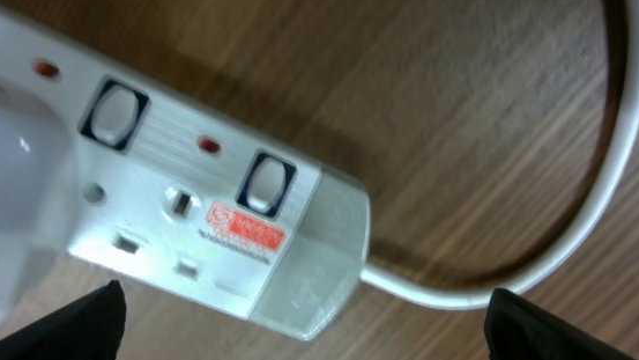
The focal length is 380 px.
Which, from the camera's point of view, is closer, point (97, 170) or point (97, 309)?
point (97, 309)

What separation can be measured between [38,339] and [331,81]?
0.378ft

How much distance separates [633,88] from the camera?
156mm

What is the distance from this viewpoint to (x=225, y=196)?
0.127m

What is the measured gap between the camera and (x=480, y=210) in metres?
0.170

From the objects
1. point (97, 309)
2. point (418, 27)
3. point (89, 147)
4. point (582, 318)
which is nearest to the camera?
point (97, 309)

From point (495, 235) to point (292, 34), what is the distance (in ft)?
0.416

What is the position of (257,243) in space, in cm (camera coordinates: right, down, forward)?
(-2.2, 2.2, 13.3)

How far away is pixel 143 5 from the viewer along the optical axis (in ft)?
0.411

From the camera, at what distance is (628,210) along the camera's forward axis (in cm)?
18.0

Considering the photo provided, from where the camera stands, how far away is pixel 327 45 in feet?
0.452

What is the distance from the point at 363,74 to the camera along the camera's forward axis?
0.143 meters

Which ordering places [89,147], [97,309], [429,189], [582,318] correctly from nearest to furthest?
1. [97,309]
2. [89,147]
3. [429,189]
4. [582,318]

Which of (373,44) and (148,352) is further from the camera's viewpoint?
(148,352)

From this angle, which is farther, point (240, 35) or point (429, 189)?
point (429, 189)

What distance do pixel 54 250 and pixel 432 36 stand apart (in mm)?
150

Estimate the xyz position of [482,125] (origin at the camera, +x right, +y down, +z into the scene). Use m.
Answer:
(0.067, -0.023, 0.156)

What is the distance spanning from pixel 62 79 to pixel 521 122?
171mm

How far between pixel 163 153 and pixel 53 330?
0.065 metres

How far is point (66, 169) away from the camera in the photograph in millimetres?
110

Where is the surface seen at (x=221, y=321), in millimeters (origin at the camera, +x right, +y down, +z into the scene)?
(-45, 65, 174)

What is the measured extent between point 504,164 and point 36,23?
0.616ft

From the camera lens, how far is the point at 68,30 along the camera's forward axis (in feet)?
0.409
